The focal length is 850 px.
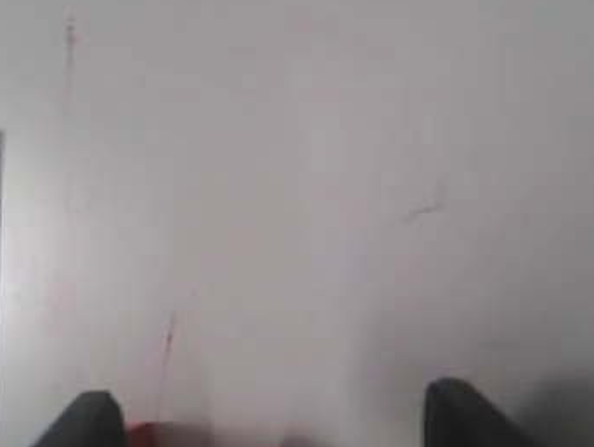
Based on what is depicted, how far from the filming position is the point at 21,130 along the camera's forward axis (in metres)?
0.194

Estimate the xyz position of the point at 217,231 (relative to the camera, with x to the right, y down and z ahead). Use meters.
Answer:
(-0.015, 0.001, 0.160)

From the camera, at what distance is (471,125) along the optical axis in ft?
0.431

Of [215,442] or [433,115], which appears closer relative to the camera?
[433,115]

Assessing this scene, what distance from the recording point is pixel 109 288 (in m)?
0.177

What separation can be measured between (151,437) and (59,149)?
0.066m

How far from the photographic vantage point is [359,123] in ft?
0.468

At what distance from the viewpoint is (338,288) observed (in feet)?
0.476

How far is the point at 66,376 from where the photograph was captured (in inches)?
7.32

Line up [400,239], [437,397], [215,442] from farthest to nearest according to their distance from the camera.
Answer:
[215,442] > [400,239] > [437,397]

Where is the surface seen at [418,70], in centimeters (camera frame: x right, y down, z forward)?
(1.9, -2.4, 13.6)

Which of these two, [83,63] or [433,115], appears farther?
[83,63]

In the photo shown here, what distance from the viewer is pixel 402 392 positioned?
0.138m

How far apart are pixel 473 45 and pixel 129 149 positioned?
75 millimetres

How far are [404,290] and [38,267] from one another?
92 millimetres

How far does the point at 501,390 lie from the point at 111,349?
0.085 m

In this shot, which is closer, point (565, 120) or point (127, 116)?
point (565, 120)

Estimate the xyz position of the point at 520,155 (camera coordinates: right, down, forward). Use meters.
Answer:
(0.032, -0.010, 0.127)

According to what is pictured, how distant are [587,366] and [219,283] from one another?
0.223 ft

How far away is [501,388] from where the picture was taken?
0.129 m

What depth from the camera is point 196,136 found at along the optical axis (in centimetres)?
16.3

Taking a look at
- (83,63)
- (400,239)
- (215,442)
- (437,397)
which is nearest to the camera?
(437,397)
